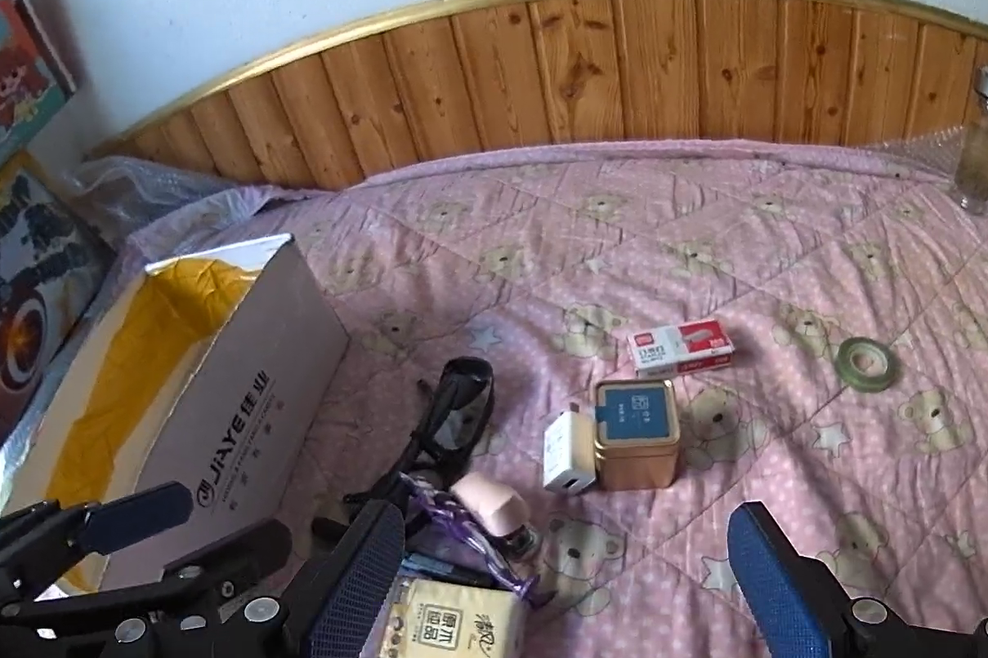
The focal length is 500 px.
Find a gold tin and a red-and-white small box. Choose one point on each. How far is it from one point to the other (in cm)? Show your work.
Gold tin: pixel (639, 441), depth: about 26.9 cm
Red-and-white small box: pixel (698, 344), depth: about 34.1 cm
Offset in the image plane: about 7.7 cm
Depth offset = 34.1 - 26.9 = 7.2 cm
Total distance = sqrt(offset in the image plane^2 + depth offset^2) = sqrt(7.7^2 + 7.2^2) = 10.5 cm
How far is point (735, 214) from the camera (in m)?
0.473
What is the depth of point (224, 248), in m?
0.353
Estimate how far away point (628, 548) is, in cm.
27.7
